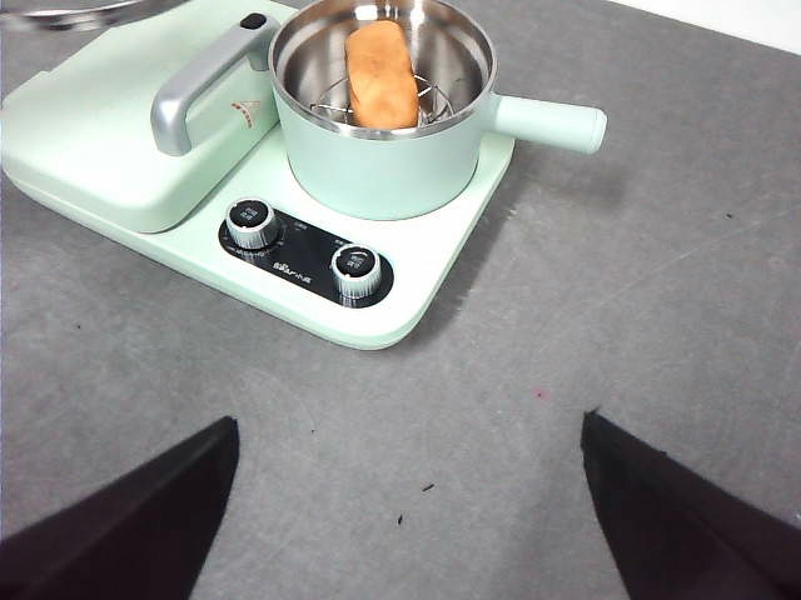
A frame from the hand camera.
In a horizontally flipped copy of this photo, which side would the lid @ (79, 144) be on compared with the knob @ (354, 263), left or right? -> right
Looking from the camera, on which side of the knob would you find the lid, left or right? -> left
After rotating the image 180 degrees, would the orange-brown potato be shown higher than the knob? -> no
